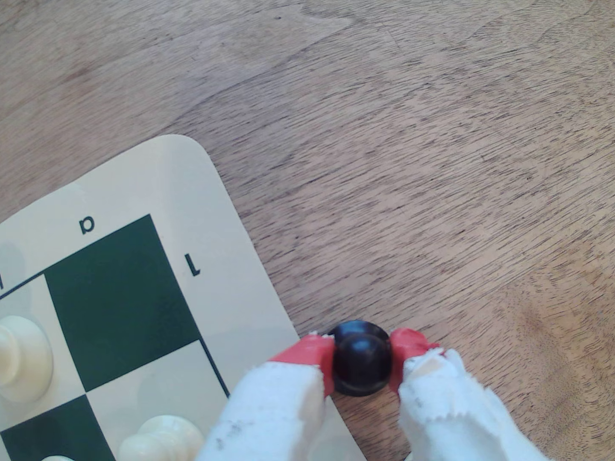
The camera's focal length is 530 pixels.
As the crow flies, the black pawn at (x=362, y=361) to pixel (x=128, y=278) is 6.6 cm.
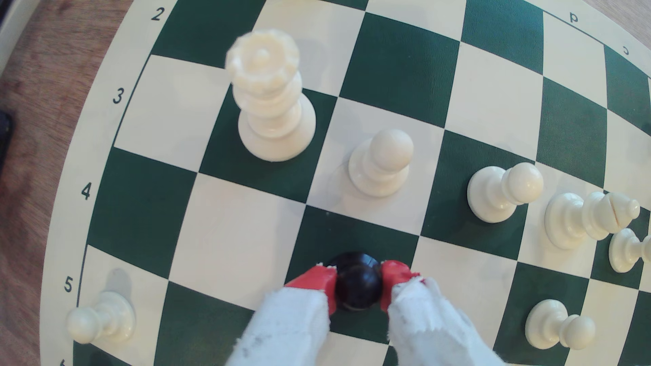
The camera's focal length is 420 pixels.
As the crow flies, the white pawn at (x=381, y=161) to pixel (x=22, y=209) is 14.7 cm.
